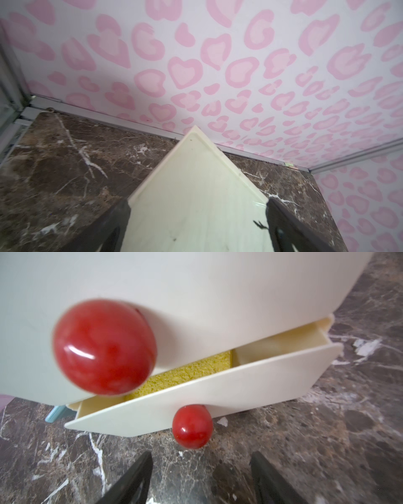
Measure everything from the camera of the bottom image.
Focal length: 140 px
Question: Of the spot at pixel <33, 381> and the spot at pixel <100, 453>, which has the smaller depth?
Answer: The spot at pixel <33, 381>

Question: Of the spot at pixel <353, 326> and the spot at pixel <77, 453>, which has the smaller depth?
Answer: The spot at pixel <353, 326>

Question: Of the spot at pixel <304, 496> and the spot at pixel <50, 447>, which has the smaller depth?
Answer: The spot at pixel <304, 496>

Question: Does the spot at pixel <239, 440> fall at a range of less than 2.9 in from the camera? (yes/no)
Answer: No

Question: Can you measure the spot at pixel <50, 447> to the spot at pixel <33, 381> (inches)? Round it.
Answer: 8 in

